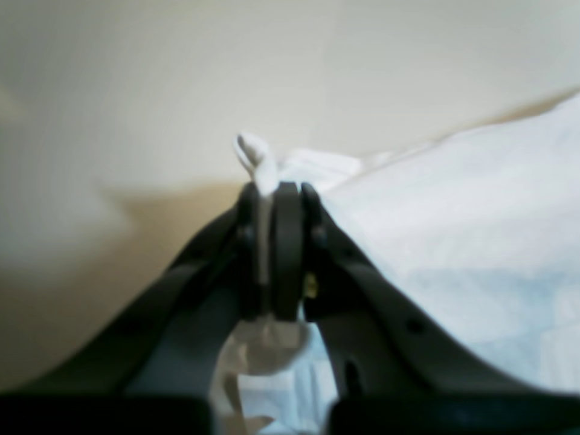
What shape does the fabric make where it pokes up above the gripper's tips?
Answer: It forms a small, narrow peak with a rounded tip.
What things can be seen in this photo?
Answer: A black gripper, pale bluish-white cloth and a plain beige surface.
What's the range from the camera to the spot seen at (487, 229)? A rough figure will do.
Answer: 148 millimetres
I need to know which of the surface at (478, 109) and the surface at (100, 168) is farther from the camera.
Answer: The surface at (100, 168)
What depth does the camera see the surface at (115, 256) at? A rough figure will do.
Answer: 201 millimetres
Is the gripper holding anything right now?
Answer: Yes, it is pinching a piece of pale, bluish-white cloth between its black fingers.
